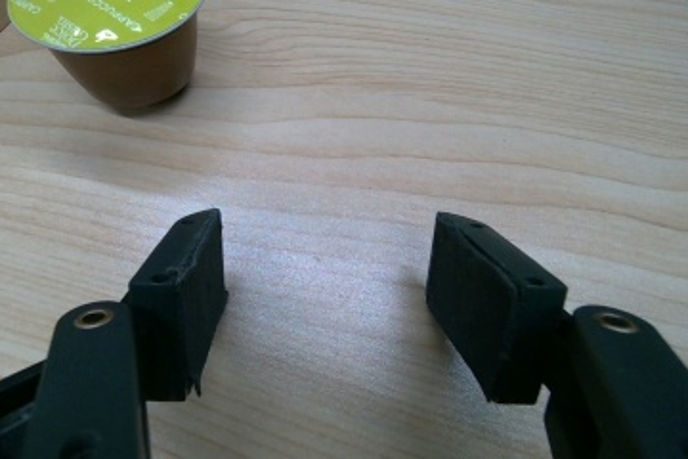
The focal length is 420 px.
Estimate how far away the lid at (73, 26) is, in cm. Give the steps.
Physical span ≈ 4.0 cm
Edge pixels: (18, 26), (176, 26)
Span in pixels = 176 − 18 = 158 px
Distance from the camera = focal length × physical span ÷ span in pixels = 420 × 4.0 ÷ 158 = 10.6 cm
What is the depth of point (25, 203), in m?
0.121
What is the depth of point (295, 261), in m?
0.112
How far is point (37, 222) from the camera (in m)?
0.118
